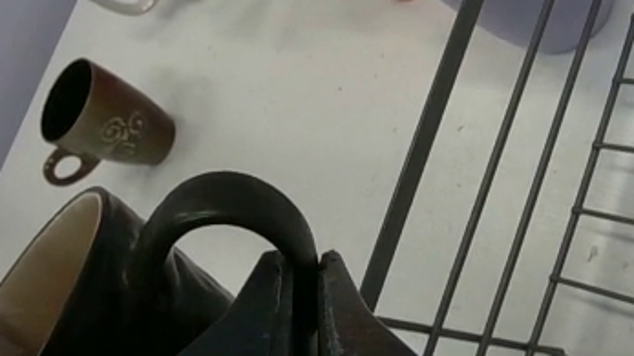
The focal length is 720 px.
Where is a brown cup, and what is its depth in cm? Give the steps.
Position in the image: (95, 119)
Endpoints: (41, 129), (155, 102)
Apparent size = √((155 - 41)² + (129 - 102)²) = 117 px
True size ≈ 8.5 cm
Depth = focal length × true size / apparent size = 720 × 8.5 / 117 = 52.3 cm
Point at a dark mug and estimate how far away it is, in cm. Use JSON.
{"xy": [70, 322], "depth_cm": 14.3}
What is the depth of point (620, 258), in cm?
30.5
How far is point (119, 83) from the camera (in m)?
0.52
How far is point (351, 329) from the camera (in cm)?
9.6
